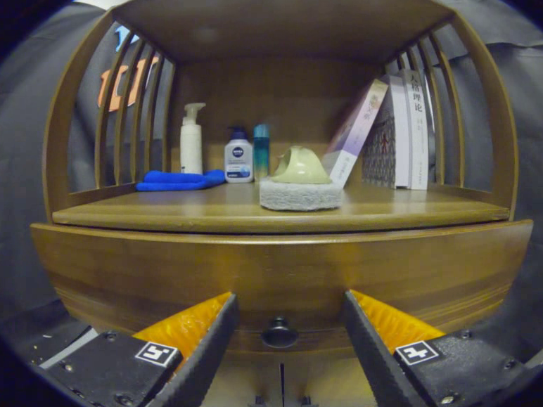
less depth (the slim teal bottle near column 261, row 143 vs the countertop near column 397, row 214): The countertop.
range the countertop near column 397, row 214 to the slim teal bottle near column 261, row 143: 0.359 metres.
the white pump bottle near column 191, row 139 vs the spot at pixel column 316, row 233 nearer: The spot at pixel column 316, row 233.
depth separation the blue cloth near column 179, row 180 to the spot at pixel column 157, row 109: 0.073 metres.
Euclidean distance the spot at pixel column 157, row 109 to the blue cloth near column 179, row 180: 0.250 metres.
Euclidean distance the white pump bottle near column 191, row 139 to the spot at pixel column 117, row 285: 0.356 metres.
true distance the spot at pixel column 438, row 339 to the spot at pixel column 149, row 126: 0.523 metres.
